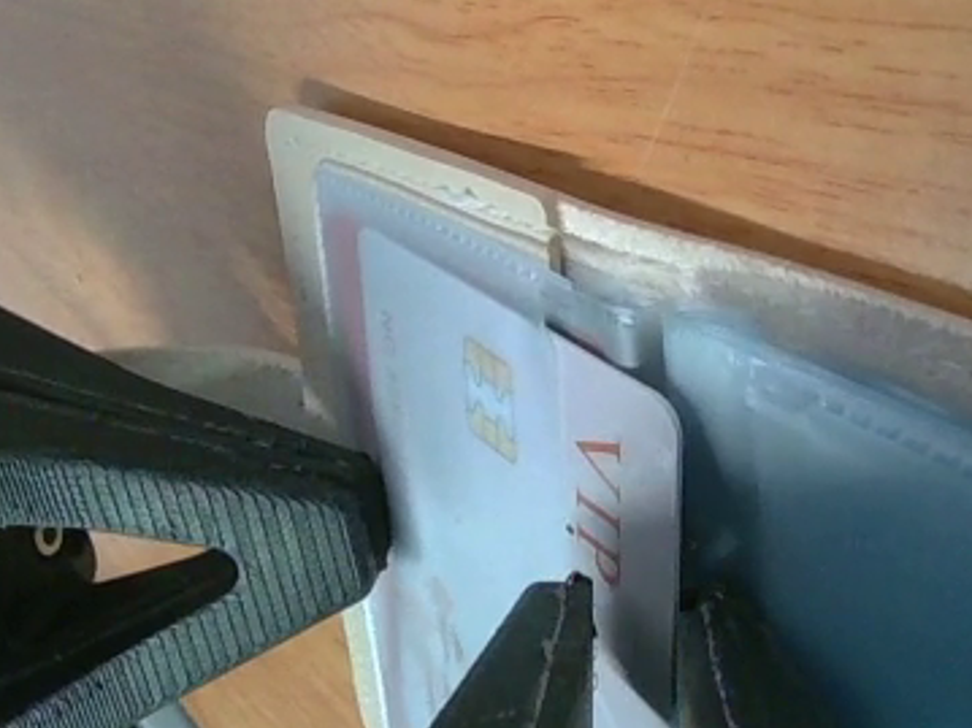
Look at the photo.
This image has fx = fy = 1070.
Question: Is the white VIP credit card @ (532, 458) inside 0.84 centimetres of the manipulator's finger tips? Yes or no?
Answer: No.

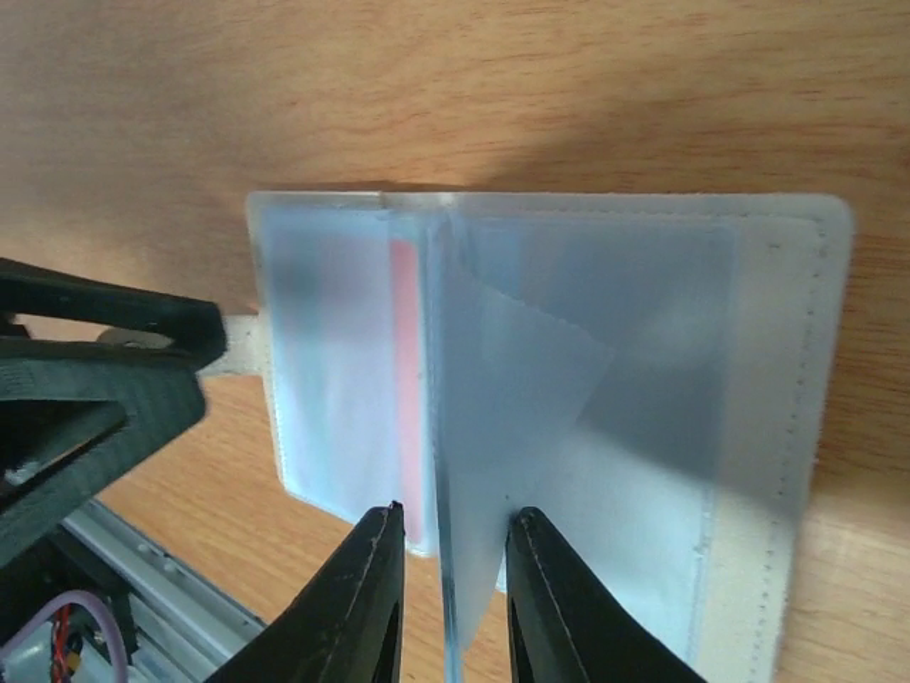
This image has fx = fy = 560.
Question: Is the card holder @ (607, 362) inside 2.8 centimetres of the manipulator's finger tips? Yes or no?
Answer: No.

